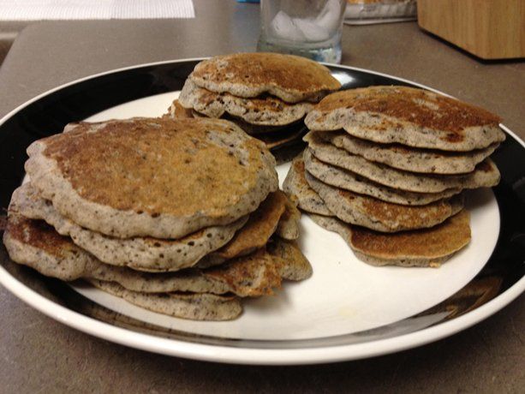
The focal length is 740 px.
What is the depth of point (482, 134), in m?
0.38
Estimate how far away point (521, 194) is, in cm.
41.9
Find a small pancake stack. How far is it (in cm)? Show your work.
Pixel: (158, 216)
Opposite edges: (14, 193), (296, 236)
Apparent size = sqrt((296 - 14)^2 + (236 - 193)^2) = 285 px
True size: about 13.2 cm
Distance from the camera = focal length * true size / apparent size = 740 * 13.2 / 285 = 34.3 cm
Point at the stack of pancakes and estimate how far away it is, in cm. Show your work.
Pixel: (395, 170)
Opposite edges: (289, 174), (496, 169)
Apparent size = sqrt((496 - 289)^2 + (174 - 169)^2) = 207 px
True size: about 10.9 cm
Distance from the camera = focal length * true size / apparent size = 740 * 10.9 / 207 = 39.0 cm
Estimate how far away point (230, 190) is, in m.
0.34
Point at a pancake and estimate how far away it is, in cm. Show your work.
Pixel: (152, 175)
Opposite edges: (29, 175), (276, 175)
Apparent size = 276 - 29 = 247 px
True size: about 11.5 cm
Distance from the camera = focal length * true size / apparent size = 740 * 11.5 / 247 = 34.5 cm
